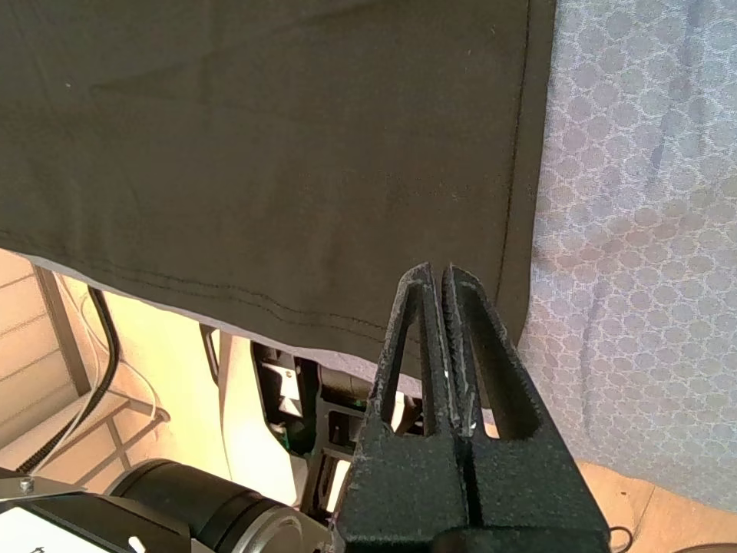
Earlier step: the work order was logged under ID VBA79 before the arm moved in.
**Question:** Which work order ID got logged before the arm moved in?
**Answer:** The work order ID was VBA79.

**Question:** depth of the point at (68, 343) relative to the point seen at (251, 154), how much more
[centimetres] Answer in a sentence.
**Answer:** Subtracting the depth of the point seen at (251, 154) from that of the point at (68, 343) gives 145.7 cm.

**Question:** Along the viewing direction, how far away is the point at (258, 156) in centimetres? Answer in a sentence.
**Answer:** The estimated depth of the point at (258, 156) from the camera is 20.6 cm.

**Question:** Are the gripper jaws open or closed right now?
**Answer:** The jaws are closed, or very nearly so.

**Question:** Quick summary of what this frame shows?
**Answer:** A black two-finger gripper points at a dark stitched cloth lying on a light patterned fabric, with cables and robot hardware visible at the lower left.

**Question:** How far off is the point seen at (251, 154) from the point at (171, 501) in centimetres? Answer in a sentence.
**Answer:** Taking depth into account, the point at (171, 501) and the point seen at (251, 154) are 36.6 cm apart.

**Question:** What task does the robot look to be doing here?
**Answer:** It looks like a cloth-handling task, possibly folding or picking up fabric, though the exact step isn't clear.

